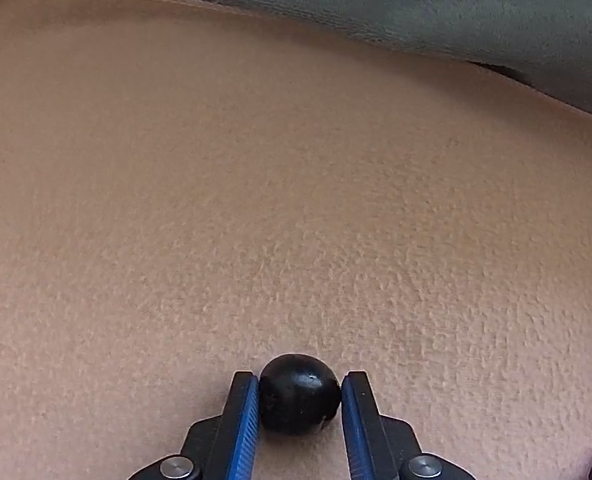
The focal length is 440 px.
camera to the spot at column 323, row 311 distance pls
Around 0.14 metres.
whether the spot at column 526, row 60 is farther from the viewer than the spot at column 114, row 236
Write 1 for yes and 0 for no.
1
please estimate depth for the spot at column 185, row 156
Around 0.15 metres.
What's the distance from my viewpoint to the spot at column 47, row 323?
Around 0.12 metres.
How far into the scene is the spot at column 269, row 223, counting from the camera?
Around 0.15 metres.
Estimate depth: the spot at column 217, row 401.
Around 0.12 metres.
